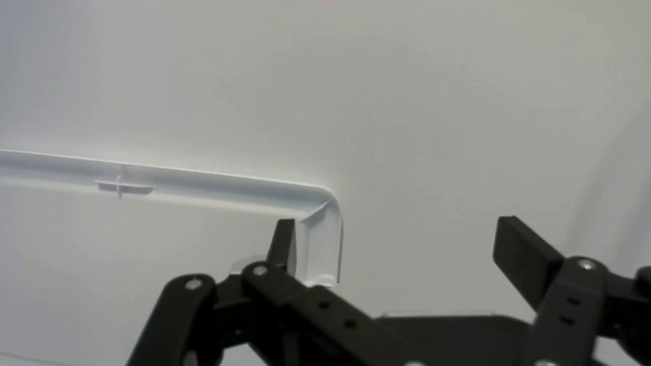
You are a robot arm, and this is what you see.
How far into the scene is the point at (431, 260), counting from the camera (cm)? The point at (431, 260) sits about 27.3cm away.
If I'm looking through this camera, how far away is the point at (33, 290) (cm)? Approximately 31.8cm.
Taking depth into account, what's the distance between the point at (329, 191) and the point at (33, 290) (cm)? That's roughly 26.9cm.
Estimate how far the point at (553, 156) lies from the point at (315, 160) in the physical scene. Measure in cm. approx 16.1cm
